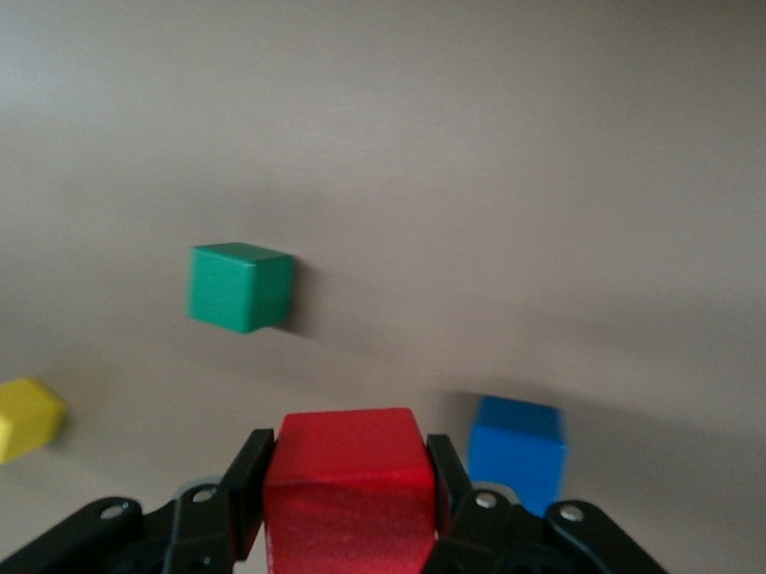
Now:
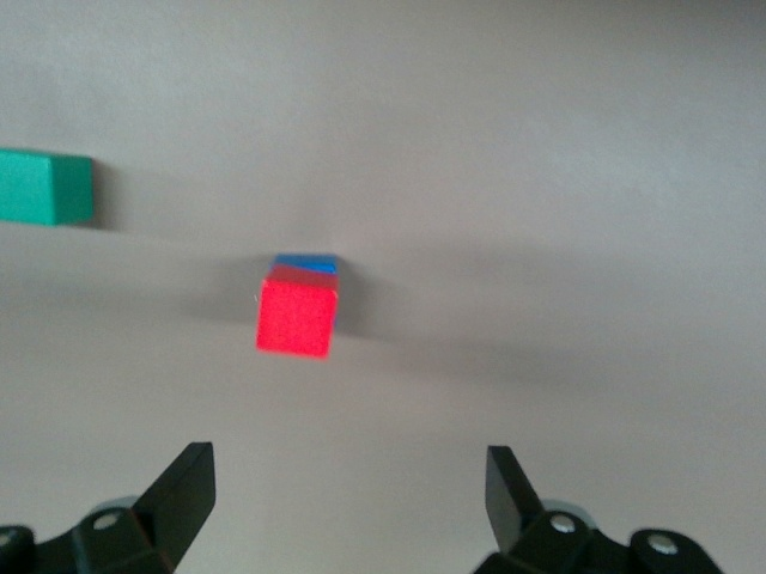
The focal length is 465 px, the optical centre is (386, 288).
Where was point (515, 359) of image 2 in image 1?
out of view
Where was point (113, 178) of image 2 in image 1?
[310, 280]
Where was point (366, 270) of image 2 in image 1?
[600, 436]
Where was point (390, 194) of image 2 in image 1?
[653, 341]
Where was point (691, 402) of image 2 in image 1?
out of view
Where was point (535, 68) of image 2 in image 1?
out of view
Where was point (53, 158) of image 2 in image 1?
[257, 261]
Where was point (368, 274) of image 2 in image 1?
[601, 442]
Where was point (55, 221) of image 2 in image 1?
[248, 329]
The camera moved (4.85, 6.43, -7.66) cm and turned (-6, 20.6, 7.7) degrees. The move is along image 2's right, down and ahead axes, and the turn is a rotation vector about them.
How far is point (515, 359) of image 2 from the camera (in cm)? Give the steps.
In image 1: out of view, so can't triangulate
Estimated depth: about 43.2 cm
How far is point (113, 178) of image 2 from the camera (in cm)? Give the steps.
In image 1: (310, 280)
Lens distortion: small
Corrected for the turn = (310, 280) rotated by (6, -20.6, -7.7) degrees = (114, 250)
Parallax in y = 250 - 178 = 72 px
Pixels from centre = 250 - 288 = -38 px
Depth = (focal length * move down - pixels from centre * move ahead) / parallax = (465 * 6.43 - (-38) * (-7.66)) / 72 = (2989.95 - 291.08) / 72 = 2698.87 / 72 = 37.5 cm
